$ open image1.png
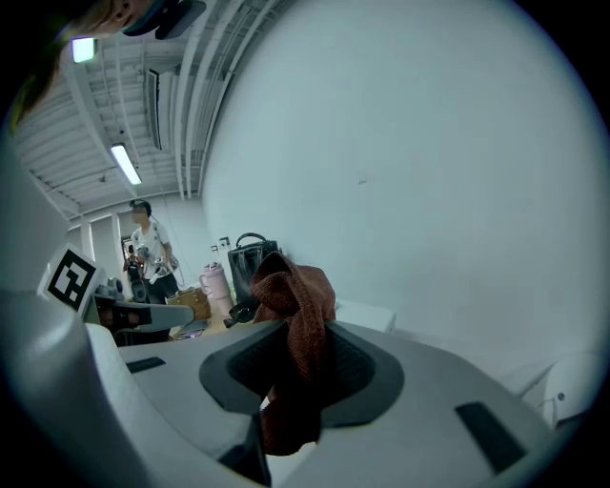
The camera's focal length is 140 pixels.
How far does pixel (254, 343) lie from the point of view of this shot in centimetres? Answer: 6.8
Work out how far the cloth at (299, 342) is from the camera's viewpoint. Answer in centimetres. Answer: 8.9
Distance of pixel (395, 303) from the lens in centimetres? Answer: 37.8
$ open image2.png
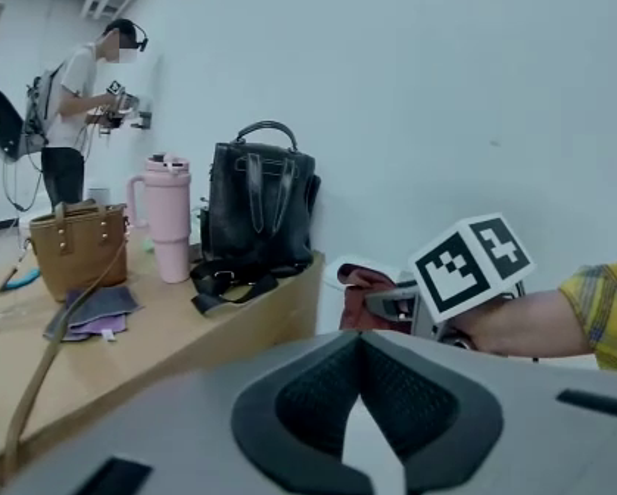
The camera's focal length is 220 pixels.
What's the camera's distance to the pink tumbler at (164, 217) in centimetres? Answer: 42.4
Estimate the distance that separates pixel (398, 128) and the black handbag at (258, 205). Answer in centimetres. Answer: 38.3
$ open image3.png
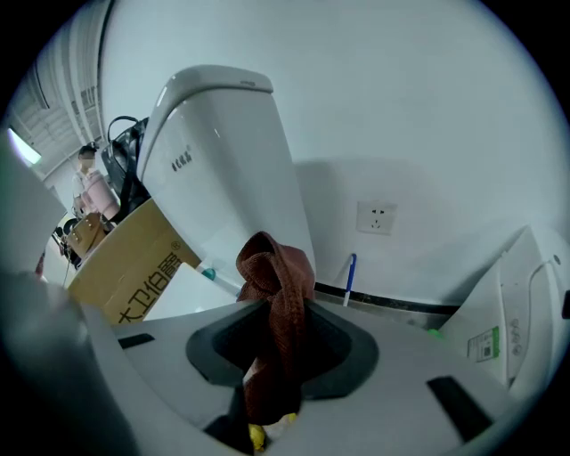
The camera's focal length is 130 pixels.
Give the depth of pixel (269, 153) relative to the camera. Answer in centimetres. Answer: 13.1
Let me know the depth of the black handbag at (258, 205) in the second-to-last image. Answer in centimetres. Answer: 45.2
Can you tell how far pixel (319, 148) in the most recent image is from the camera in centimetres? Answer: 22.9
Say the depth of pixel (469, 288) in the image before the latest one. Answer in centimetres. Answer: 13.8
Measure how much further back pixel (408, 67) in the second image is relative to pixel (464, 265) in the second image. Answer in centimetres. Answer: 27.4
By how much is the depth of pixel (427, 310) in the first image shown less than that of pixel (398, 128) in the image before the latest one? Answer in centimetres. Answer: 16.8
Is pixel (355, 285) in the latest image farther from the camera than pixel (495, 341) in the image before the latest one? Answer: Yes.
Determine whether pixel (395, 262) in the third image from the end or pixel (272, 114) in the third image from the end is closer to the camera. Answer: pixel (395, 262) in the third image from the end
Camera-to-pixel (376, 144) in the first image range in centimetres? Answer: 32.5
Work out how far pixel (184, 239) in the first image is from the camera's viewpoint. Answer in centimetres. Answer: 306.0
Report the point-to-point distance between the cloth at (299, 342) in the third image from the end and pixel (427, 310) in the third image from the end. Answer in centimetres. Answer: 42.0
